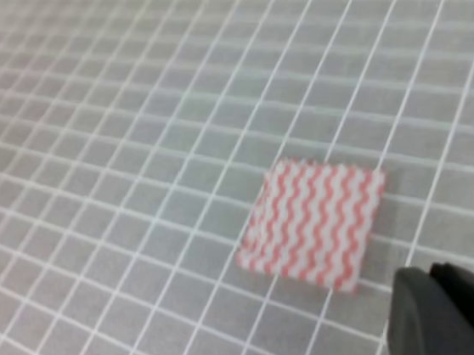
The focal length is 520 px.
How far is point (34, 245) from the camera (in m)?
0.553
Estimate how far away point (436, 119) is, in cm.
45.4
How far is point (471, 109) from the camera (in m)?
0.446
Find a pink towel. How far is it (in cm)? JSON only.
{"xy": [315, 224], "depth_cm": 43.7}
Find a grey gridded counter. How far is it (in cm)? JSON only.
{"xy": [115, 132], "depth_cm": 60.5}
